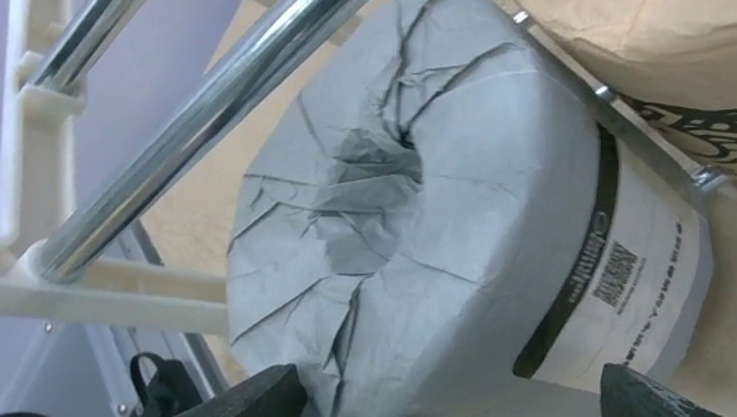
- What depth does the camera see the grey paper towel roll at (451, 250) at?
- Looking through the camera, the grey paper towel roll at (451, 250) is about 12.8 cm away.
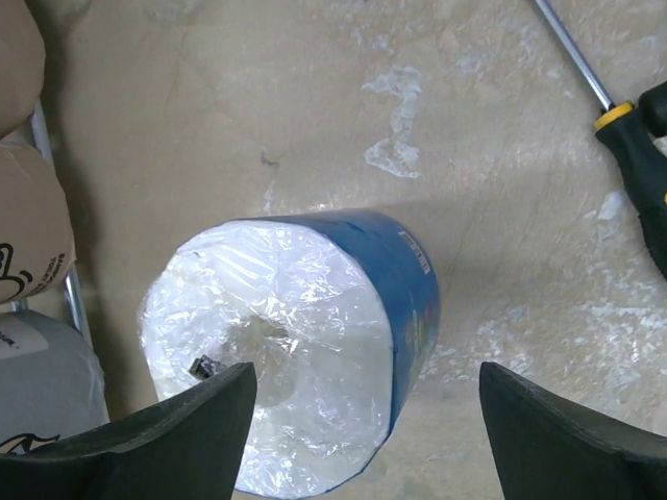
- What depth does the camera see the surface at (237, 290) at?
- Looking through the camera, the surface at (237, 290) is about 17.1 cm away.
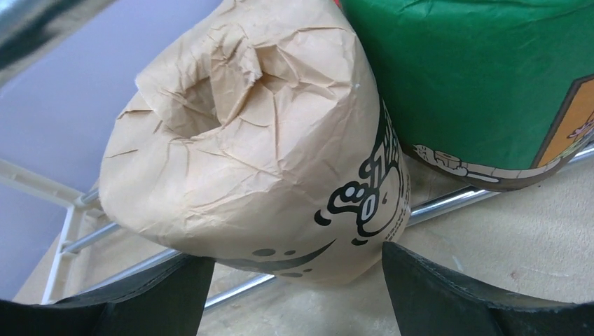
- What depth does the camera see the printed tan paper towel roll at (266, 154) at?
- Looking through the camera, the printed tan paper towel roll at (266, 154) is about 8.2 cm away.
